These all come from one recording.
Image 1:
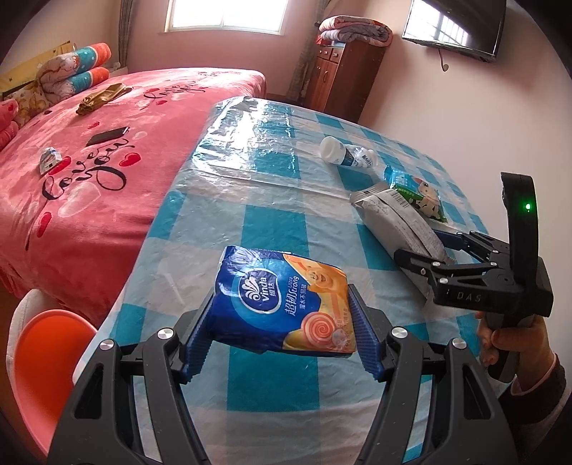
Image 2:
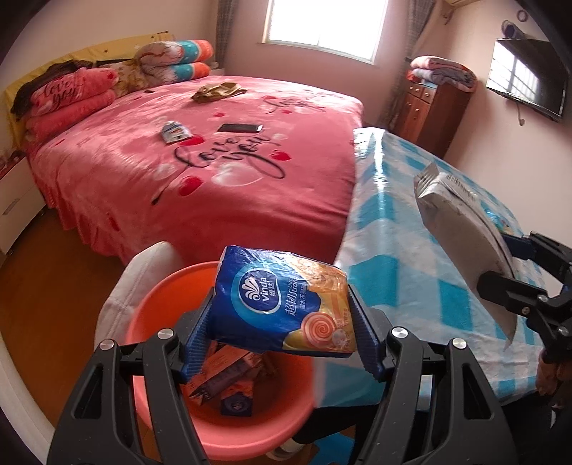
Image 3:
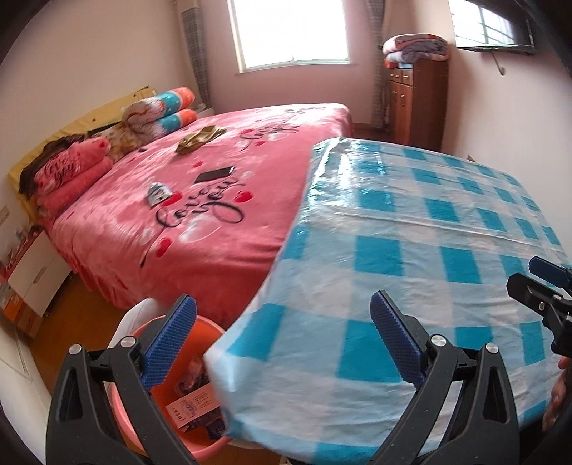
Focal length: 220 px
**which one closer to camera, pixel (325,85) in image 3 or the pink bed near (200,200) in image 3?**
pink bed near (200,200) in image 3

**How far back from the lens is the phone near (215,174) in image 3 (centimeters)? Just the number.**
71

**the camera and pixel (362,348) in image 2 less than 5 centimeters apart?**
No

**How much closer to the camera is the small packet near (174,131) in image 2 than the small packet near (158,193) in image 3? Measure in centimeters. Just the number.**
9

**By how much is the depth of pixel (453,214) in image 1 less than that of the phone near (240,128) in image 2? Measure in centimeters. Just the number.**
32

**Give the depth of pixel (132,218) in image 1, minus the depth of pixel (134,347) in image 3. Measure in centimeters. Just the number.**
21

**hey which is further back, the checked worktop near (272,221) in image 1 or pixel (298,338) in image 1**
checked worktop near (272,221) in image 1

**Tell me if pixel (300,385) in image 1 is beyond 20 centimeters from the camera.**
No

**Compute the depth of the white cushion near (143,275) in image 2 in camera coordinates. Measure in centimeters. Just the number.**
27

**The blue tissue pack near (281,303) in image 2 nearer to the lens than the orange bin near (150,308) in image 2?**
Yes

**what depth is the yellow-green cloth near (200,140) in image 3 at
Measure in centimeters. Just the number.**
103

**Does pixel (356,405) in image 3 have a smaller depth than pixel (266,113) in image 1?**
Yes

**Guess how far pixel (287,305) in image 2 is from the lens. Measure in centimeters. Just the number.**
9

